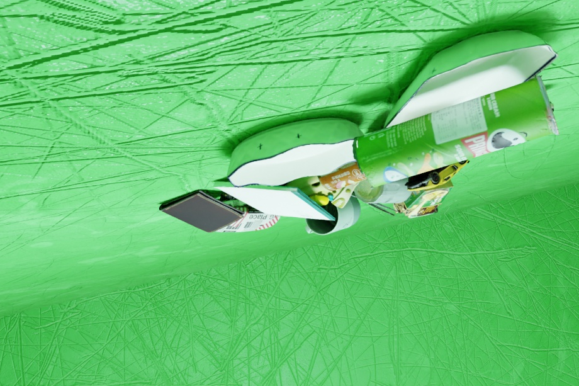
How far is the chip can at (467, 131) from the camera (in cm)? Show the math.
Edge pixels: (359, 167), (550, 103)
True size across the line of sight ≈ 24.3 cm
Size in pixels = sqrt((550 - 359)^2 + (167 - 103)^2) = 201 px
Focal length ≈ 580 px
Depth = focal length * true size / size in pixels = 580 * 24.3 / 201 = 70.1 cm
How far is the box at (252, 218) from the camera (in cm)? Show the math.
Edge pixels: (224, 202), (279, 218)
True size across the line of sight ≈ 11.7 cm
Size in pixels = sqrt((279 - 224)^2 + (218 - 202)^2) = 57 px
Depth = focal length * true size / size in pixels = 580 * 11.7 / 57 = 119.1 cm
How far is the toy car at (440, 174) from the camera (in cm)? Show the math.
Edge pixels: (407, 181), (468, 162)
True size across the line of sight ≈ 12.4 cm
Size in pixels = sqrt((468 - 407)^2 + (181 - 162)^2) = 64 px
Depth = focal length * true size / size in pixels = 580 * 12.4 / 64 = 112.4 cm
